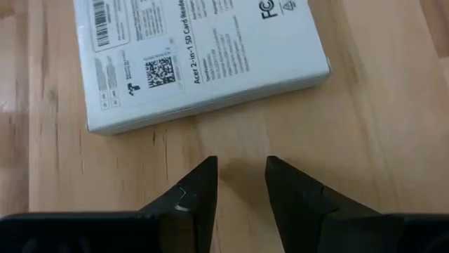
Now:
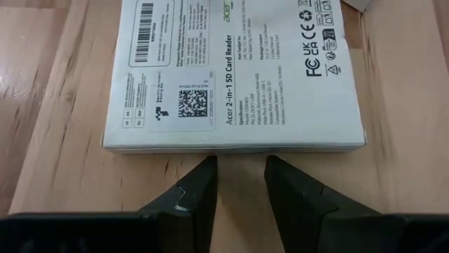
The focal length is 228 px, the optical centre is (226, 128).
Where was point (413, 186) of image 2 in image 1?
[388, 103]
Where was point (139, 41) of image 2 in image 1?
[97, 25]
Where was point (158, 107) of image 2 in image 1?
[129, 84]
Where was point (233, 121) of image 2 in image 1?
[200, 79]
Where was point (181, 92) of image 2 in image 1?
[147, 64]
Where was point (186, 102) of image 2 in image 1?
[154, 72]
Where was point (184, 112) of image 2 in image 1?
[154, 82]
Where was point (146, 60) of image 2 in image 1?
[108, 42]
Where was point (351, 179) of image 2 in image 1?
[327, 110]
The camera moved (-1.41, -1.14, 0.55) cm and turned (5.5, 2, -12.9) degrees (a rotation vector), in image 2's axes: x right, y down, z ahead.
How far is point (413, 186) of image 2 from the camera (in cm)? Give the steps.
Match in image 1: (388, 103)
Lens distortion: small
With the camera's turn undone = (388, 103) rotated by (-5.5, -2, 12.9) degrees = (376, 160)
Disparity in x = 376 − 413 = -37 px
Pixels from centre = 376 − 226 = 150 px
Depth = (focal length × move right − pixels from centre × move ahead) ÷ disparity = (228 × (-1.41) − 150 × 0.55) ÷ (-37) = (-321.48 − 82.5) ÷ (-37) = -403.98 ÷ (-37) = 10.9 cm
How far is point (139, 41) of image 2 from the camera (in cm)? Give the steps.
Match in image 1: (97, 25)
Lens distortion: small
With the camera's turn undone = (97, 25) rotated by (-5.5, -2, 12.9) degrees = (116, 23)
Disparity in x = 116 − 139 = -23 px
Pixels from centre = 116 − 226 = -110 px
Depth = (focal length × move right − pixels from centre × move ahead) ÷ disparity = (228 × (-1.41) − (-110) × 0.55) ÷ (-23) = (-321.48 − (-60.5)) ÷ (-23) = -260.98 ÷ (-23) = 11.3 cm
